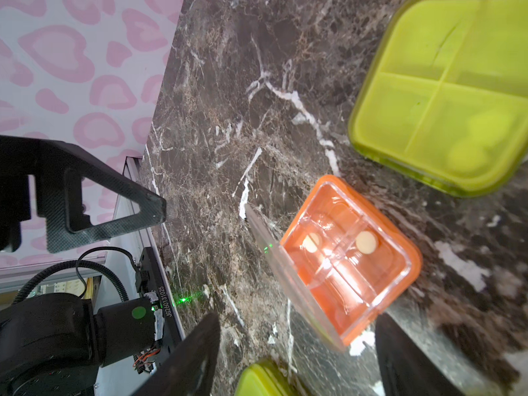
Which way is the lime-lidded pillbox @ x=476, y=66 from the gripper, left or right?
right
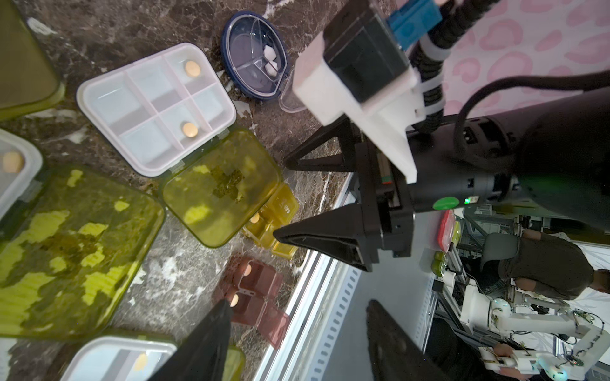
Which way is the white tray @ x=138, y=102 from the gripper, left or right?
left
